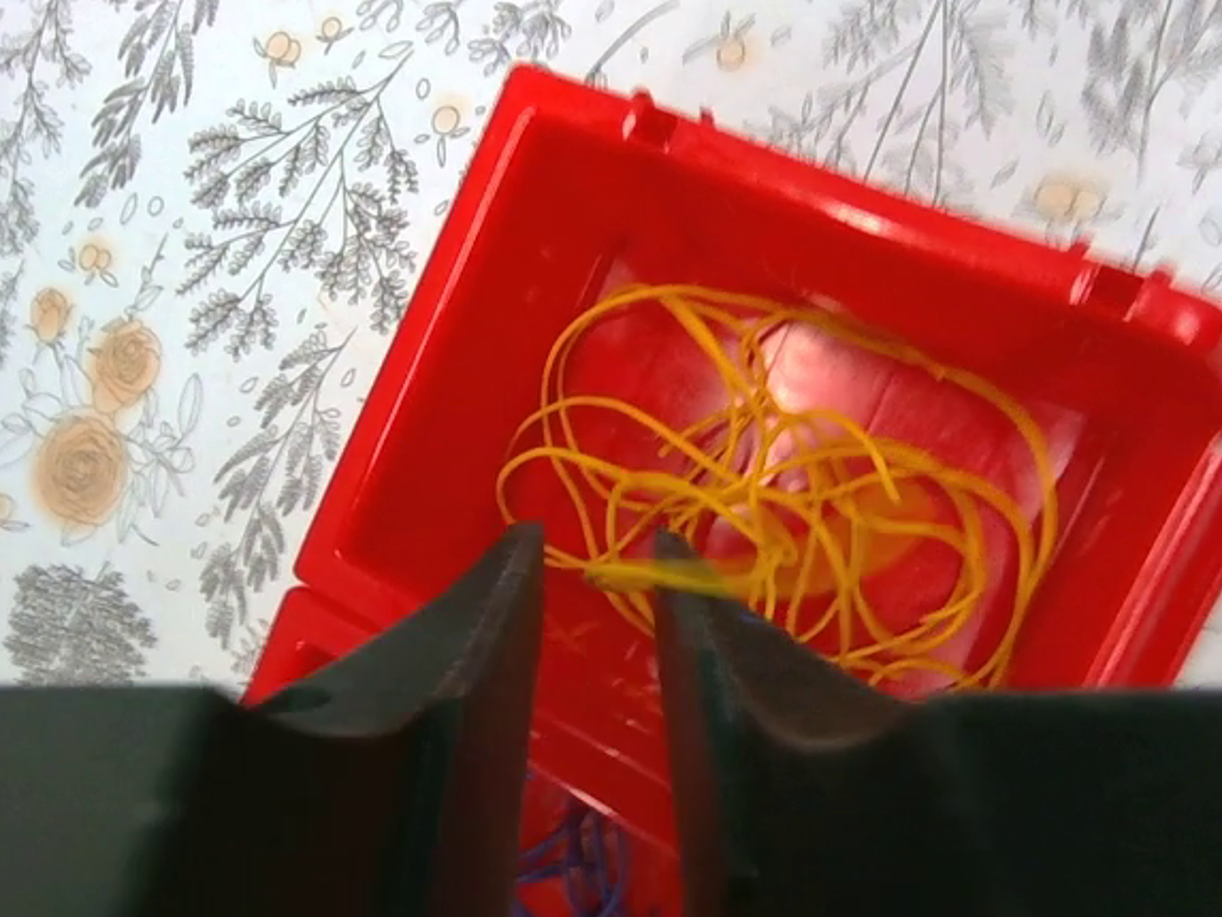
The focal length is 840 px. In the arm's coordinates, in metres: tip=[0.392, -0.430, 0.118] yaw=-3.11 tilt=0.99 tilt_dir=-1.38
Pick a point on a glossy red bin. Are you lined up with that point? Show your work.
Glossy red bin: at (593, 192)
Going straight down, the gripper lands at: (677, 538)
Offset right in the picture ≈ -0.009 m
Offset up in the picture ≈ 0.079 m
Picture right, in the arm's axes = (cos(yaw), sin(yaw)) = (cos(-3.11), sin(-3.11)) = (-1.000, -0.032)
Picture up, in the arm's axes = (-sin(yaw), cos(yaw)) = (0.032, -1.000)
Move = offset right × picture right + offset up × picture up = -0.009 × (-1.000, -0.032) + 0.079 × (0.032, -1.000) = (0.012, -0.079) m
Goal = tip + move = (0.392, -0.430) + (0.012, -0.079) = (0.404, -0.509) m
Length of the move = √(0.012² + (-0.079)²) = 0.080 m
Lined up (within 0.02 m)? 0.080 ≥ 0.02, so no
